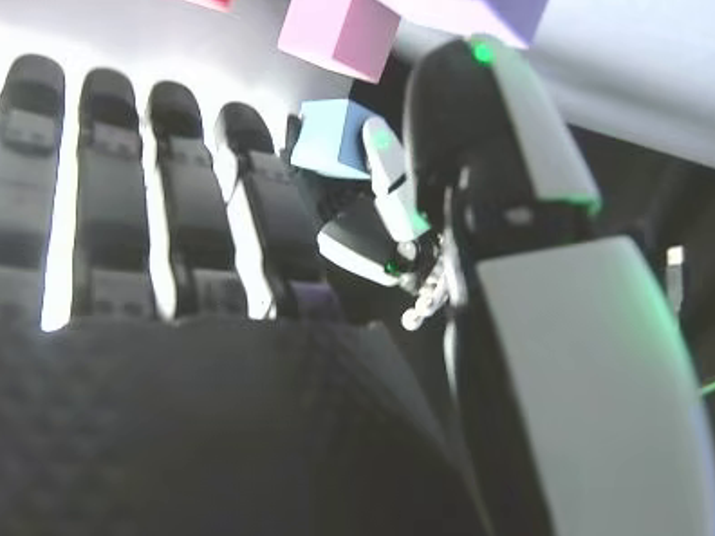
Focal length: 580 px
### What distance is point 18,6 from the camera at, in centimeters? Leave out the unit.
39.8

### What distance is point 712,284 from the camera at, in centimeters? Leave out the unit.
95.4

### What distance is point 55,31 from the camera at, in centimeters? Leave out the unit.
43.1

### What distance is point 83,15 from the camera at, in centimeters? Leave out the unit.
44.6

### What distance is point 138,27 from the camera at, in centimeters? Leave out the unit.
49.6

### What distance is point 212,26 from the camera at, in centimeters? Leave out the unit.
56.9

